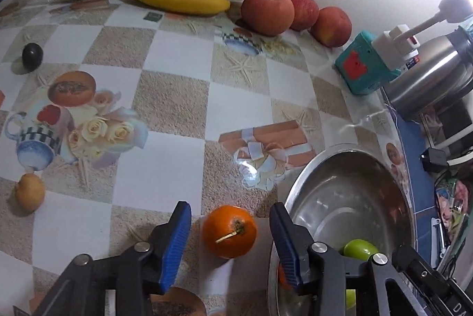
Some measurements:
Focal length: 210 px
(1) Is the orange tangerine more than 0.084 m in width? Reply YES or NO.
Solution: NO
(2) Which is the closer of the two, the orange tangerine or the steel bowl?
Solution: The orange tangerine
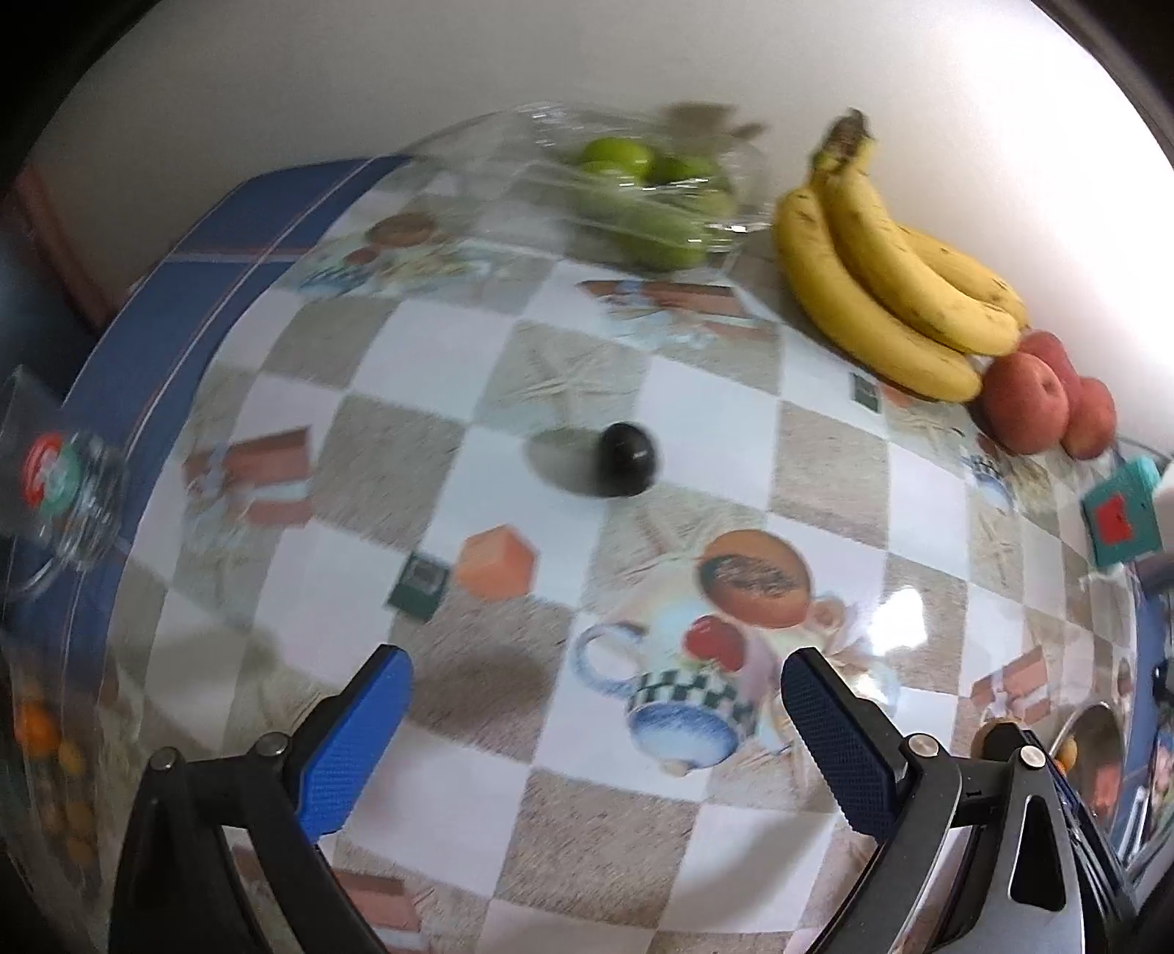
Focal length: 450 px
(3) Is the dark fruit more than 0.04 m in width? Reply YES or NO.
Solution: NO
